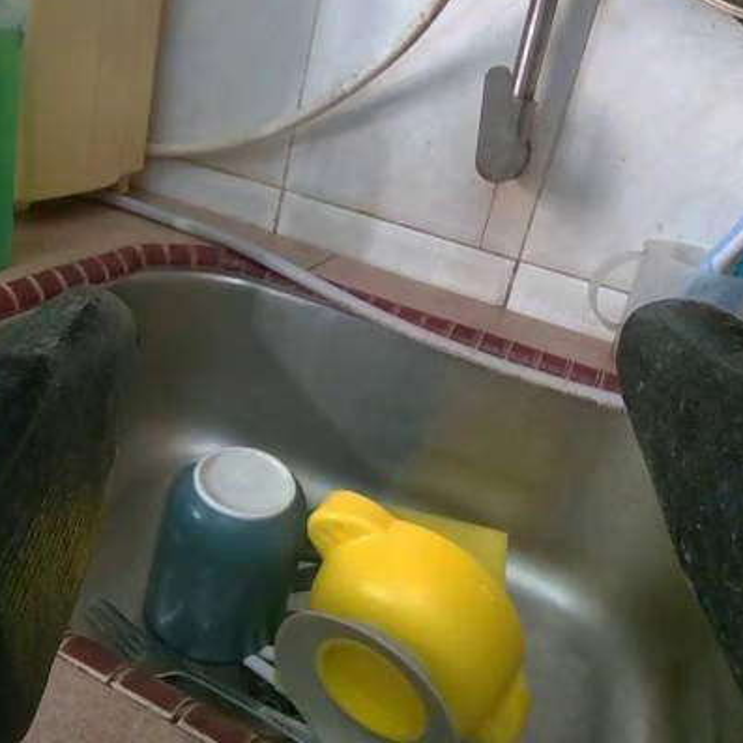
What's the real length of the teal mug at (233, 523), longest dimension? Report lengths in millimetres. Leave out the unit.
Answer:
112
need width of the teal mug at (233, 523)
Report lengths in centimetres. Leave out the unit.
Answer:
8
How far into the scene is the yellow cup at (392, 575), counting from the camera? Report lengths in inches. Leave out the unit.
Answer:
14
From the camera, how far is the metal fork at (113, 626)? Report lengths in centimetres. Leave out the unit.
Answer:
41
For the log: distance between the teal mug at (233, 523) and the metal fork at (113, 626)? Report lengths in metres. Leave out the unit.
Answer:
0.10
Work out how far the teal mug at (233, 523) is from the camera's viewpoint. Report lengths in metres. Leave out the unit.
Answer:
0.38
